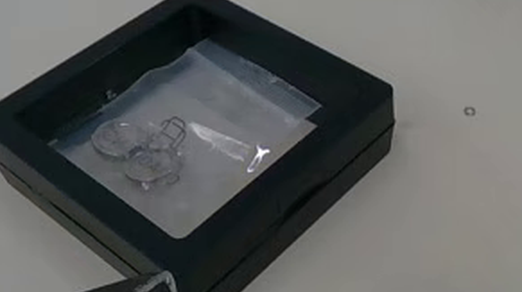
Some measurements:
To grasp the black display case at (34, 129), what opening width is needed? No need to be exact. 7 cm
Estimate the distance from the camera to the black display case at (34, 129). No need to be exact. 17 cm
